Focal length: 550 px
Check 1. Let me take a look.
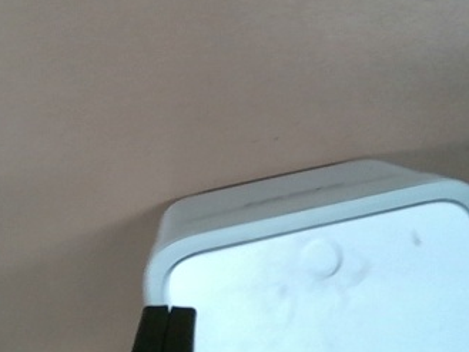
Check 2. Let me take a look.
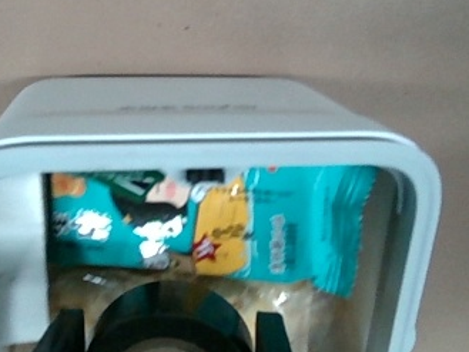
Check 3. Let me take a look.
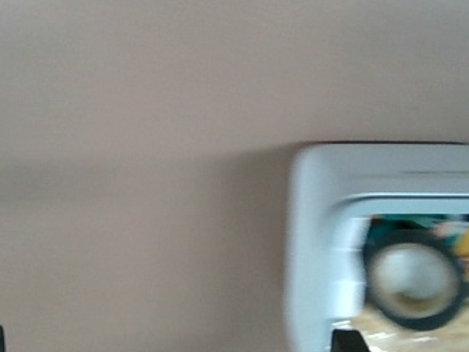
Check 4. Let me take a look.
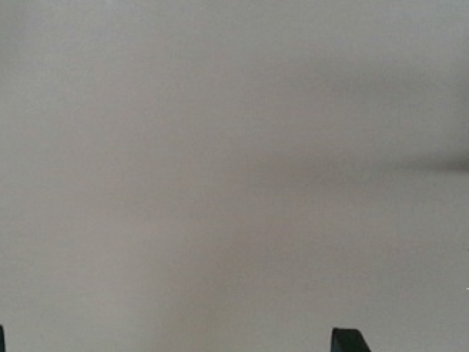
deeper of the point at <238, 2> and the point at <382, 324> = the point at <382, 324>
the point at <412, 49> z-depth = 23.2 inches
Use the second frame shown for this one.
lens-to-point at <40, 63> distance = 9.8 inches
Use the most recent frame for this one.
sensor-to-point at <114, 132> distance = 23.7 inches
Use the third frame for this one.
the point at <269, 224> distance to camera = 15.5 inches
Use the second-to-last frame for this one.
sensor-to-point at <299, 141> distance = 14.8 inches
